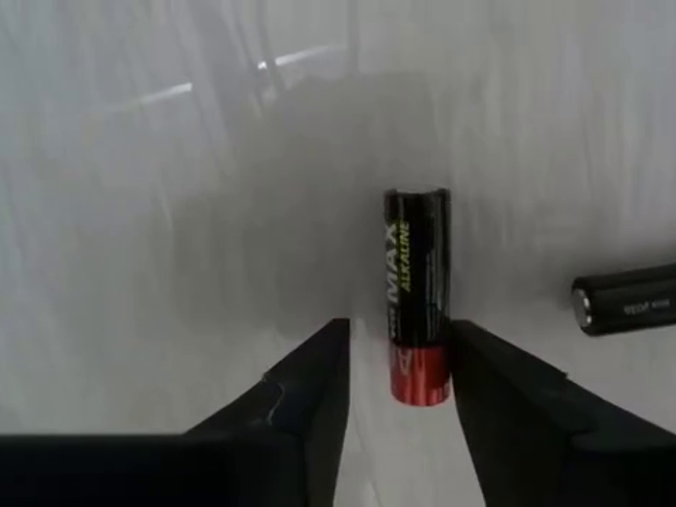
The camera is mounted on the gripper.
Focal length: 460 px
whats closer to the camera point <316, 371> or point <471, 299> Point <316, 371>
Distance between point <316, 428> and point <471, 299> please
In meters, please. Roughly 0.062 m
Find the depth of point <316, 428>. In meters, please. Roughly 0.061 m
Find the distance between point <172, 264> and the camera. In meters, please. Roughly 0.116 m
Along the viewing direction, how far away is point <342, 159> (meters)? Roughly 0.106 m
